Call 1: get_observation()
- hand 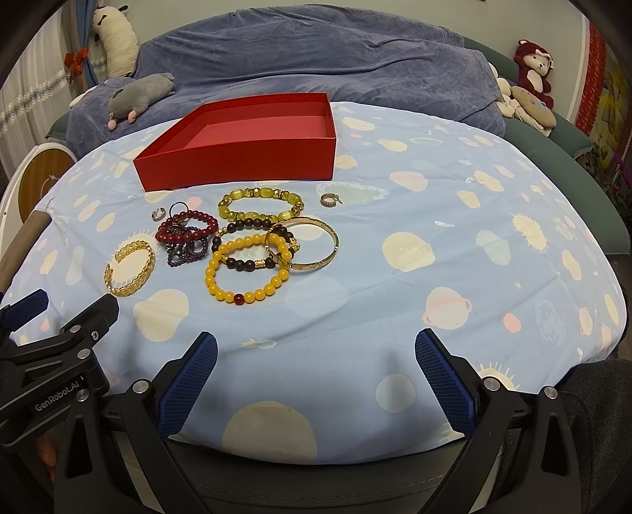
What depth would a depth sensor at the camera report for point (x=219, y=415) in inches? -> 4.5 inches.
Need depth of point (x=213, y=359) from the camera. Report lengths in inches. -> 4.2 inches.
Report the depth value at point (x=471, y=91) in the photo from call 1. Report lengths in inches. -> 32.3 inches.
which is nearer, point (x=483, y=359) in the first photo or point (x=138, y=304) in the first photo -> Point (x=483, y=359) in the first photo.
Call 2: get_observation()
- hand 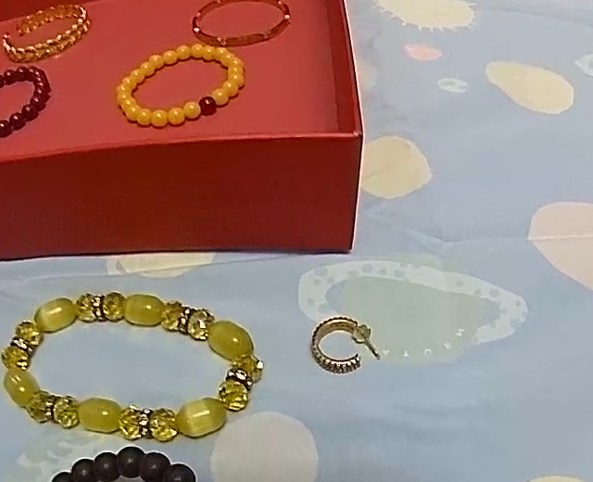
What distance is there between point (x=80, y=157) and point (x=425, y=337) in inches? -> 4.6 inches.
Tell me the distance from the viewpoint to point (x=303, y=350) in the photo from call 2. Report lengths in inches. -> 6.7 inches.
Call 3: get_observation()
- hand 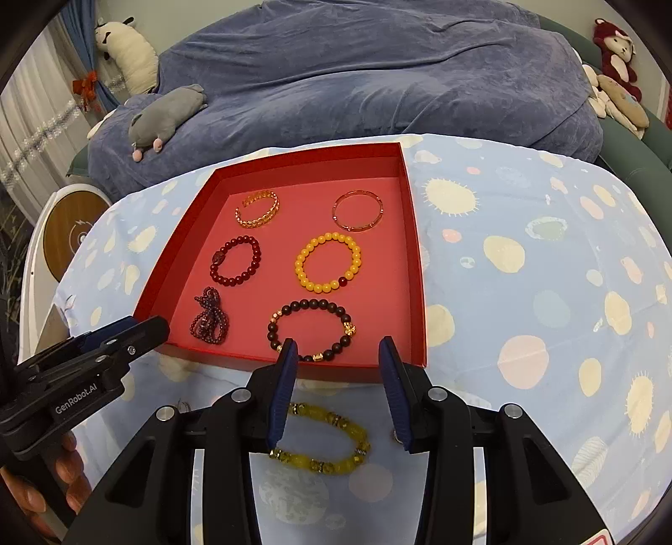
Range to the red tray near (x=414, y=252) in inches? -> 7.3 inches.
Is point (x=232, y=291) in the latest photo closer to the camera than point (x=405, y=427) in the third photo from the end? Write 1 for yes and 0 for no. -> 0
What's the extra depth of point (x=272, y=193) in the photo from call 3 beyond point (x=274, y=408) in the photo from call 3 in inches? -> 8.9 inches.
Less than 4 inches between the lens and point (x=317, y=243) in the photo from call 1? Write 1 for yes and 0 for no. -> 0
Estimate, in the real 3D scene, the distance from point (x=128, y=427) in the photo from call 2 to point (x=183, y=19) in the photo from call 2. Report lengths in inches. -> 9.9 inches.
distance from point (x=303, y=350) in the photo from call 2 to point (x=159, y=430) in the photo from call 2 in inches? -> 1.9 inches.
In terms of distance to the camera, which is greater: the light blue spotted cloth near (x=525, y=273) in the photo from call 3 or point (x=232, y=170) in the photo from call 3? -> Point (x=232, y=170) in the photo from call 3.
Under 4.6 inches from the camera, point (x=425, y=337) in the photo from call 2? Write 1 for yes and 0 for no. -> 0
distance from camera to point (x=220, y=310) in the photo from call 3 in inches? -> 8.6 inches.
